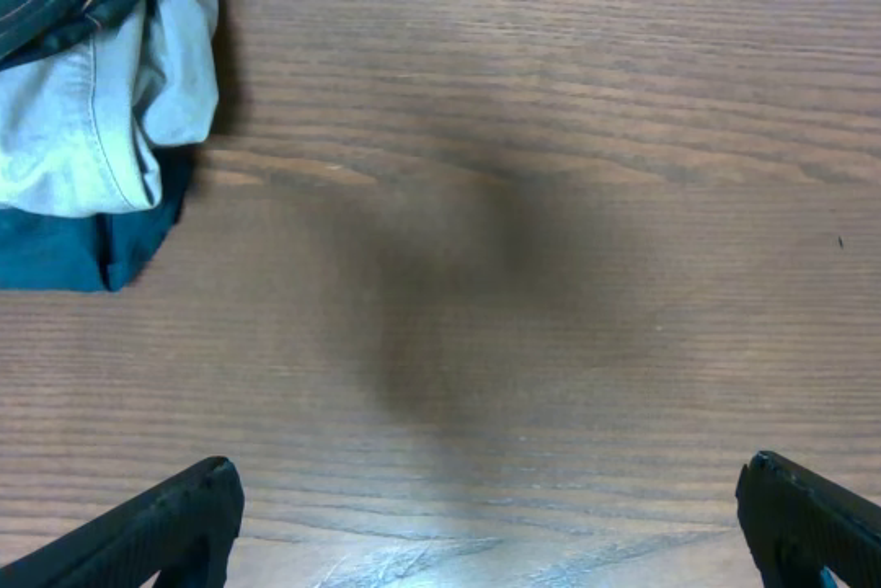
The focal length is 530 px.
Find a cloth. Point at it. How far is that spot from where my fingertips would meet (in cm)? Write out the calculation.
Where the fingertips would meet: at (486, 482), depth ~ 9.5 cm
Cloth: at (72, 115), depth ~ 22.2 cm
Ahead = object depth - fingertip depth = 22.2 - 9.5 = 12.7 cm
Right of the fingertips ~ -17.7 cm
Down from the fingertips ~ -11.0 cm
Straight-line distance = sqrt(ahead**2 + right**2 + down**2) = sqrt(12.7**2 + (-17.7)**2 + (-11.0)**2) = 24.4 cm
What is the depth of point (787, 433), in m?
0.260
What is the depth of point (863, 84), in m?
0.316
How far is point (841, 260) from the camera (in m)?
0.285
